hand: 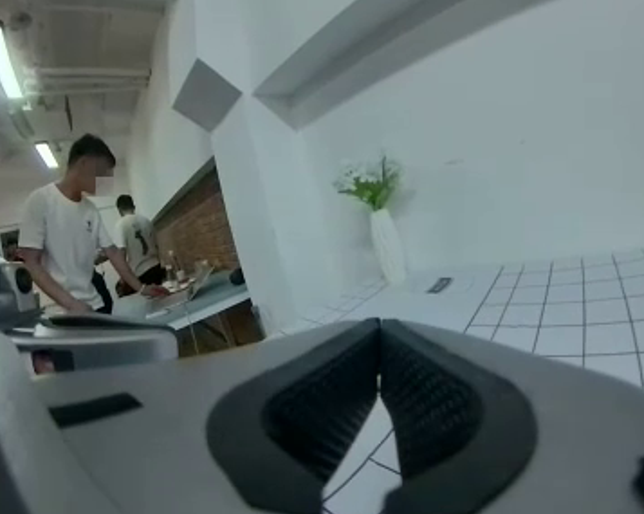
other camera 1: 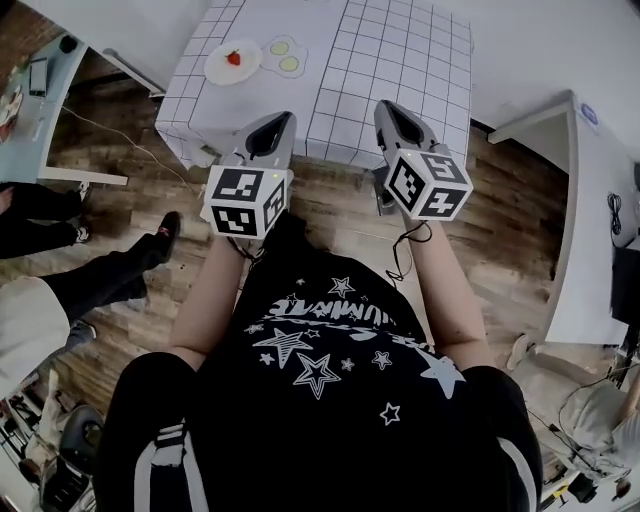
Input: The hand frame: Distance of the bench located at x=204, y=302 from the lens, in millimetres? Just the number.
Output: 1308
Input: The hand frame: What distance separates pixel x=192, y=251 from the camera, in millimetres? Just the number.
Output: 2201
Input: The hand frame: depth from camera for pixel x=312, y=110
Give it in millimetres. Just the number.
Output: 766
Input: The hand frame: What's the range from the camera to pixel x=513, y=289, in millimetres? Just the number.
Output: 454
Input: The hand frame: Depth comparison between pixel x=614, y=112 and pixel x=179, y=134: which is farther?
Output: pixel x=179, y=134
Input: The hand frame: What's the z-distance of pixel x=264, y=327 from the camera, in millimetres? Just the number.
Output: 1185
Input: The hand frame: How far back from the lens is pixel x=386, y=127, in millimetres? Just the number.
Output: 608
